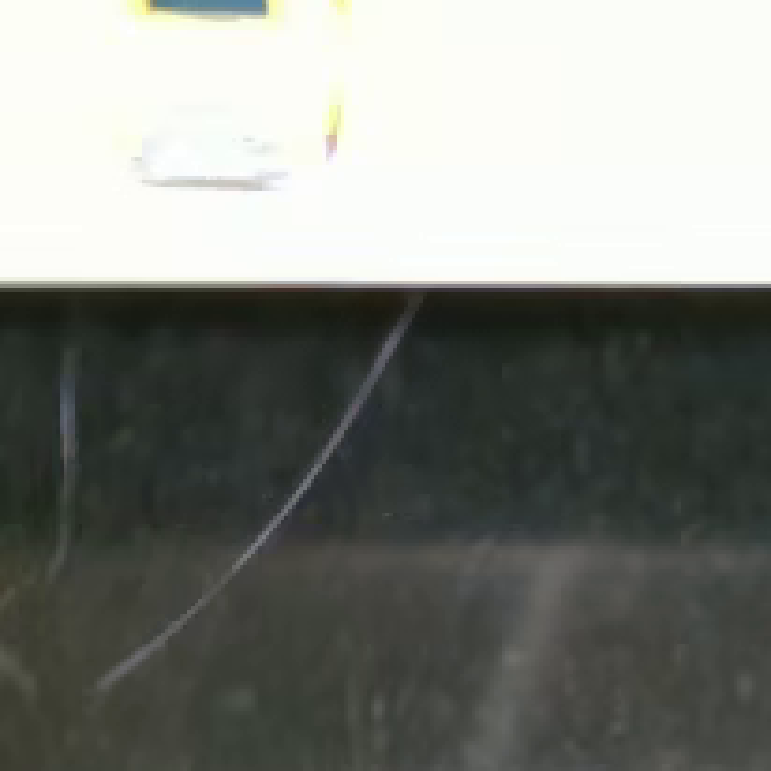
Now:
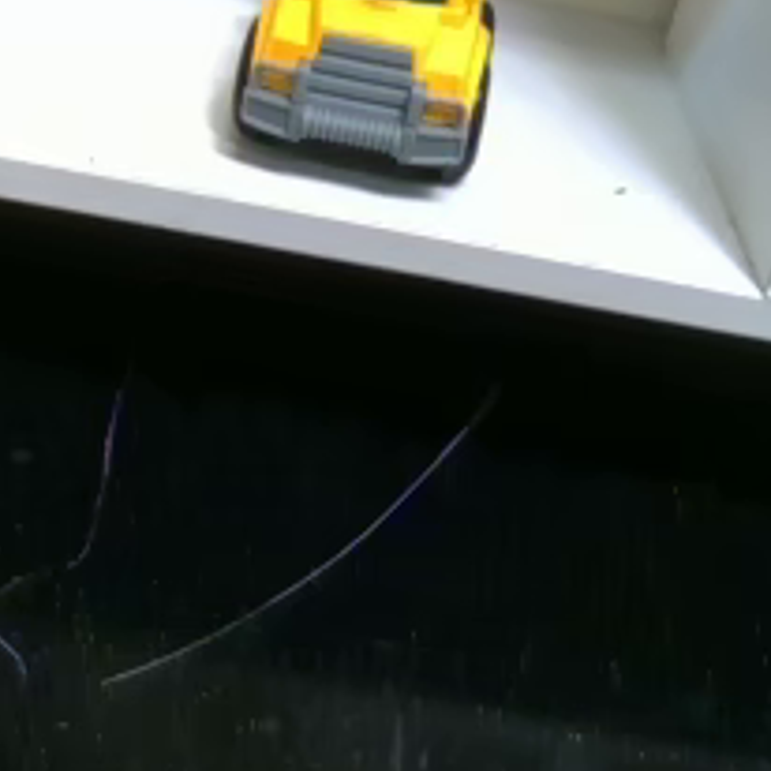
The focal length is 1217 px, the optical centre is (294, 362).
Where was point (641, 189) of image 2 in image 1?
[531, 123]
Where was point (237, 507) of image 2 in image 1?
[193, 463]
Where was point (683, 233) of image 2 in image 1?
[571, 187]
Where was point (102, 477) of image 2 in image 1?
[65, 456]
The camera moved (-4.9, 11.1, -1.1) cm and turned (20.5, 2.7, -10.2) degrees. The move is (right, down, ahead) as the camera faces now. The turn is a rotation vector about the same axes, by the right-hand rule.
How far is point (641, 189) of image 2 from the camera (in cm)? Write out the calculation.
Same point in image 1: (531, 123)
Lens distortion: small
Without the rotation = (531, 123) rotated by (-20.5, -2.7, 10.2) degrees = (471, 602)
Disparity in y = 602 − 189 = 413 px
Pixels from centre = 602 − 362 = 240 px
Depth = (focal length × move down − pixels from centre × move ahead) / disparity = (1217 × 11.1 − 240 × (-1.1)) / 413 = (13508.7 − (-264)) / 413 = 13772.7 / 413 = 33.3 cm
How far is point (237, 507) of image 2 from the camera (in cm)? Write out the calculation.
Same point in image 1: (193, 463)
Lens distortion: small
Without the rotation = (193, 463) rotated by (-20.5, -2.7, 10.2) degrees = (62, 907)
Disparity in y = 907 − 507 = 400 px
Pixels from centre = 907 − 362 = 545 px
Depth = (focal length × move down − pixels from centre × move ahead) / disparity = (1217 × 11.1 − 545 × (-1.1)) / 400 = (13508.7 − (-599.5)) / 400 = 14108.2 / 400 = 35.3 cm
